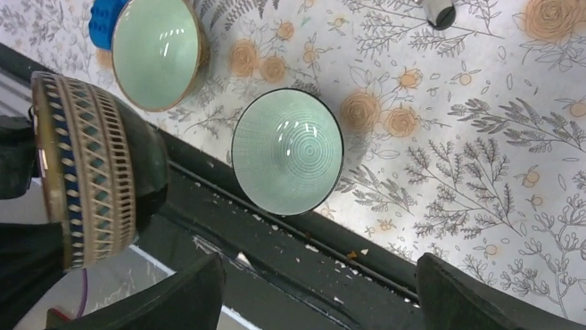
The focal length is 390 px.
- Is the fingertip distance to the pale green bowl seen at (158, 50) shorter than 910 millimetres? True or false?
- True
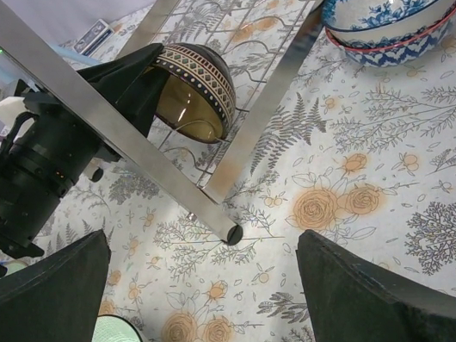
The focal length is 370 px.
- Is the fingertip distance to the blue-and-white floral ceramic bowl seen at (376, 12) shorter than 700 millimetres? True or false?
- True
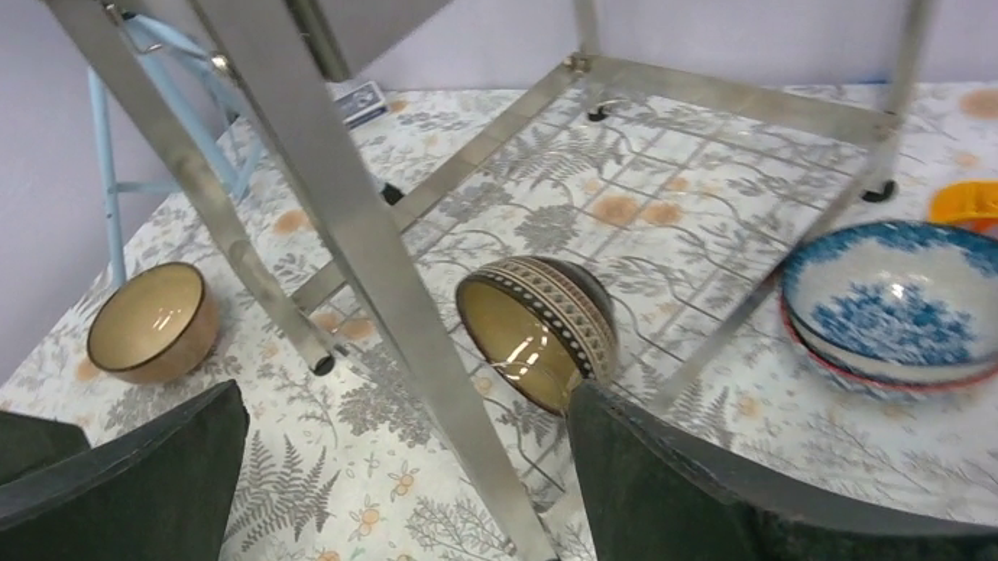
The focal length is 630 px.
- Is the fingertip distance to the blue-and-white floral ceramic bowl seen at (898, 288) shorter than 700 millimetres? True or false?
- True
